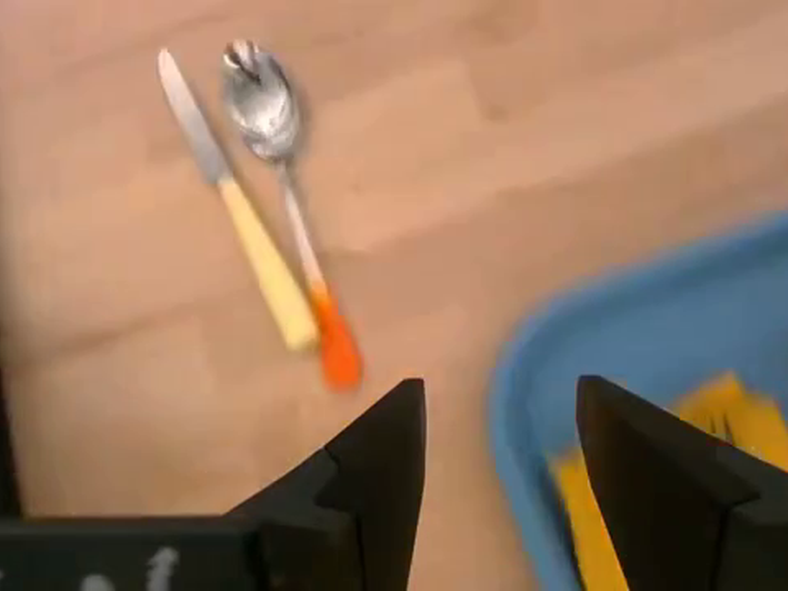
Measuring distance in pixels from the image's bottom edge, which of the spoon located at (258, 91) or the pale handle located at (284, 296) is closer? Answer: the pale handle
If a gradient fades the image to black at its top edge, which of the pale handle located at (284, 296) or the spoon located at (258, 91) would be dimmed more? Answer: the spoon
